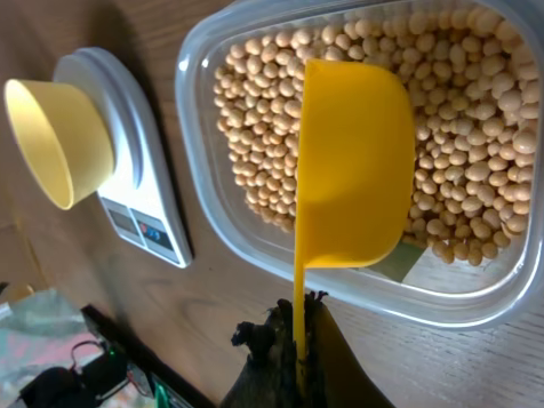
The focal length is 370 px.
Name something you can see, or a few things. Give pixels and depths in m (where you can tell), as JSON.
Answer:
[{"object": "beans", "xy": [257, 146], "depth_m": 0.180}, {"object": "yellow scoop", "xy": [351, 158]}]

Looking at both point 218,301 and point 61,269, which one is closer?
point 218,301

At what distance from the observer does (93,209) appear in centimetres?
56.3

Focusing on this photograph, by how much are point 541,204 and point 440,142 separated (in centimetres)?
5.3

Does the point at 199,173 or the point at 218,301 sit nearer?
the point at 199,173

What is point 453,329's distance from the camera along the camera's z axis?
12.1cm

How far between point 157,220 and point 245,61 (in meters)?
0.245

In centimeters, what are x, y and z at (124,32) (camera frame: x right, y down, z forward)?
(-13.0, -15.1, 32.9)

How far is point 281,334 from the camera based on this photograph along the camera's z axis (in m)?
0.081

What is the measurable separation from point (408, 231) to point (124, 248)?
1.519ft

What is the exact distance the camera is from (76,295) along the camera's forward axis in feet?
2.877

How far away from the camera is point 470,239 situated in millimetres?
141

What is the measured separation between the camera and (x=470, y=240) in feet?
0.461

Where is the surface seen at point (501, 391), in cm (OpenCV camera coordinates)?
(12.9, 10.6, 20.3)

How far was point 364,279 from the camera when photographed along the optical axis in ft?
0.499

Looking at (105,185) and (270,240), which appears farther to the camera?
(105,185)

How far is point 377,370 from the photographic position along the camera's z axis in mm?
267

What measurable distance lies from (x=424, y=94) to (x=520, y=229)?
2.26 inches
